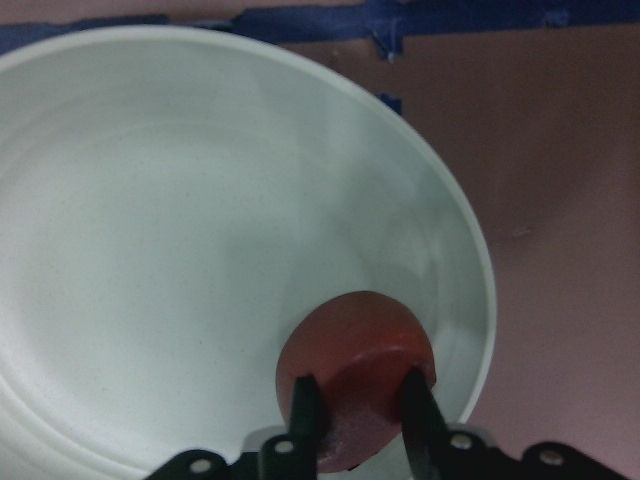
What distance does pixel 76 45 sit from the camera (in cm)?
11.0

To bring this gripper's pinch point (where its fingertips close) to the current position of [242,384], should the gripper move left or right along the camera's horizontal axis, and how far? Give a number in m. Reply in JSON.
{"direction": "left", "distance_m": 0.044}

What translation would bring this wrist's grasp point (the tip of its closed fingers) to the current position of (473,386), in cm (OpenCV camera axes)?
(4.0, -0.7, 0.2)

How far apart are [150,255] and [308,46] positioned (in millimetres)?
86

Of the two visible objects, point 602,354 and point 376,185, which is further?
point 602,354

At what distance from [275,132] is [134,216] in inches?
2.18

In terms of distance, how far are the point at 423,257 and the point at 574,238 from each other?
60 mm

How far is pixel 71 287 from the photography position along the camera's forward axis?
0.163m

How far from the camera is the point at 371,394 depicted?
144 millimetres

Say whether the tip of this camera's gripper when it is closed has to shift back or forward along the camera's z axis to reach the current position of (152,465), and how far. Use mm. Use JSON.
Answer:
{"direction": "forward", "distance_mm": 35}

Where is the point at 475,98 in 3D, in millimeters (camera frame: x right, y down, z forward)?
(49, -46, 148)

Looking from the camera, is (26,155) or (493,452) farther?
(26,155)

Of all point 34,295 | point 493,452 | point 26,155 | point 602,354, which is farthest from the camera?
point 602,354

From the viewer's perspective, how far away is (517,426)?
0.209m

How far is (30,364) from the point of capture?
173 millimetres

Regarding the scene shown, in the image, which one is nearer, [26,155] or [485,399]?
[26,155]

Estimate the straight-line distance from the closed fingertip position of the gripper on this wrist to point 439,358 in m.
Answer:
0.035

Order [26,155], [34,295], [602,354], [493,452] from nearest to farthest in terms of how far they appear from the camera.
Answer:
[493,452] → [26,155] → [34,295] → [602,354]

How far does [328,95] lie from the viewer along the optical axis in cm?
12.3

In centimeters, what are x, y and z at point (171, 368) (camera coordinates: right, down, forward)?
(-5.8, 4.9, 17.9)

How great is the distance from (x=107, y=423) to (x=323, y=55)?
0.537 feet

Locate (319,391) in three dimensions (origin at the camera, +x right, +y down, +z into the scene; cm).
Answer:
(-0.1, 4.6, 14.3)

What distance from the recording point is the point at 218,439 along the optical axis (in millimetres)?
195

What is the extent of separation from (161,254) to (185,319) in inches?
1.07

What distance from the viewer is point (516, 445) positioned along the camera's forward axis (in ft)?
0.702

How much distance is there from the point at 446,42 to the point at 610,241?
0.097m

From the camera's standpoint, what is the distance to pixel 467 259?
0.146 meters
